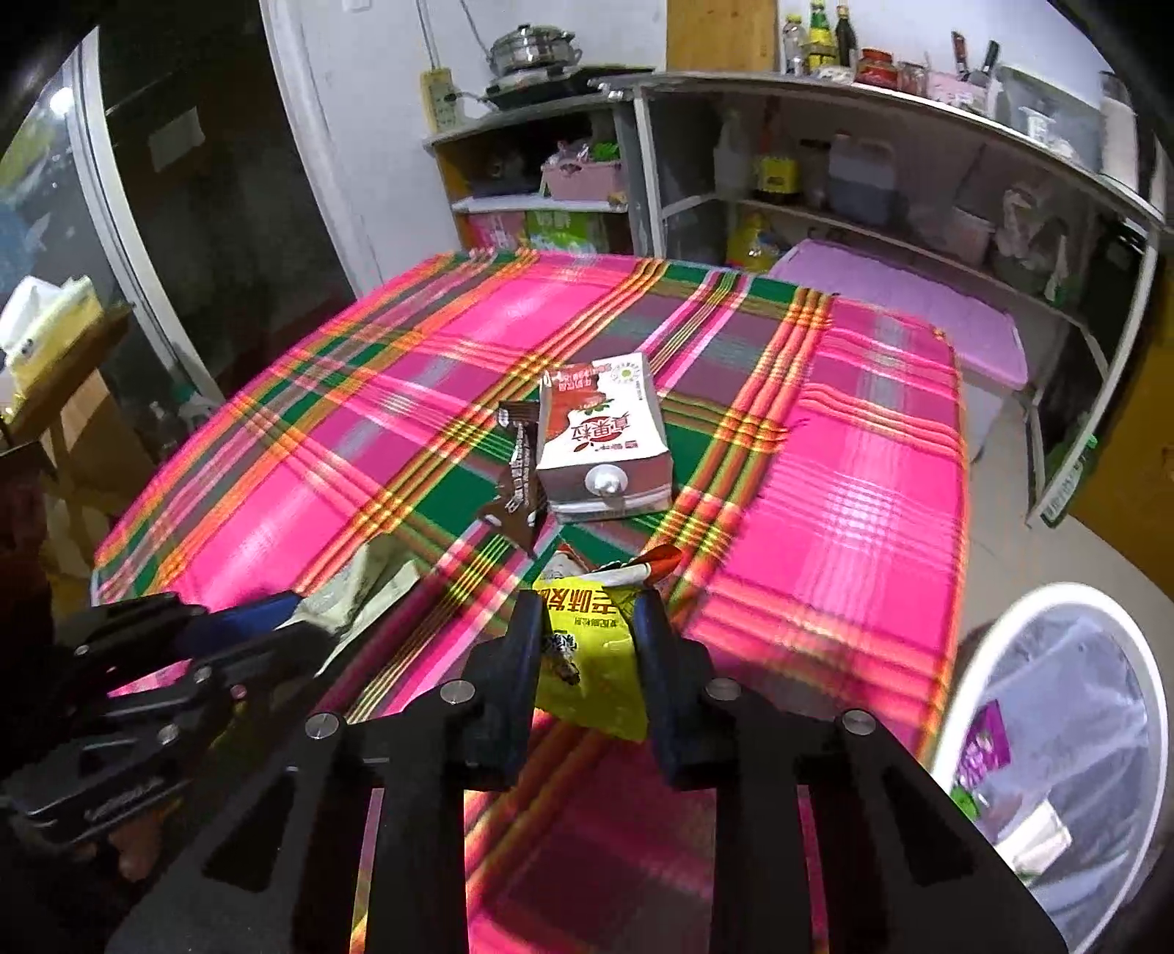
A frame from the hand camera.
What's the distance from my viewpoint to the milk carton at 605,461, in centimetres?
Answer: 16.8 centimetres.
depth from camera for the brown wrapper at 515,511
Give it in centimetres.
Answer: 18.7 centimetres.
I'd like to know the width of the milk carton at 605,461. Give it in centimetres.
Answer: 4.9 centimetres.
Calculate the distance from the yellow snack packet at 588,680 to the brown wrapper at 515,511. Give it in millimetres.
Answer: 90 millimetres.
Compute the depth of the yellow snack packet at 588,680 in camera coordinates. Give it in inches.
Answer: 4.5 inches.
